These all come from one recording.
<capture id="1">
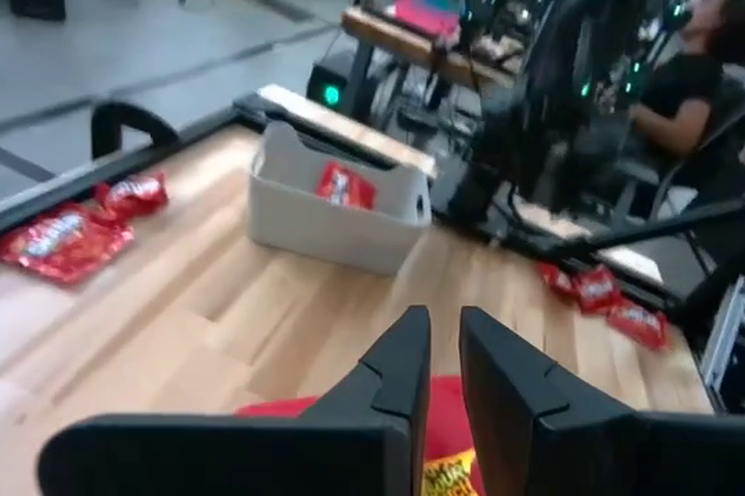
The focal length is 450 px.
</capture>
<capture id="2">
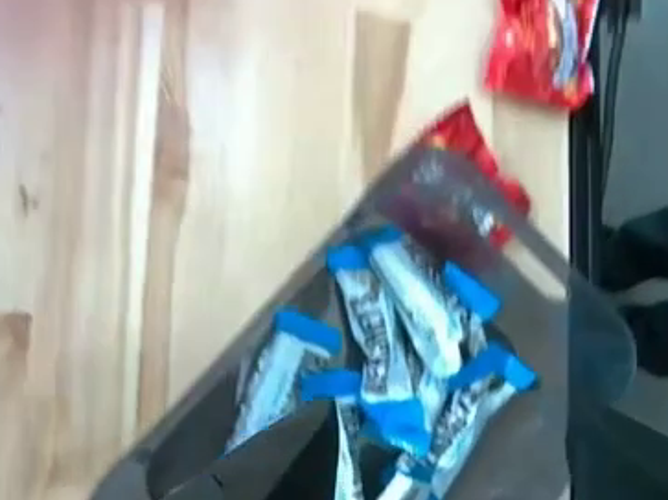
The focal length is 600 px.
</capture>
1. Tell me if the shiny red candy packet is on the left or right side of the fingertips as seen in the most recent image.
right
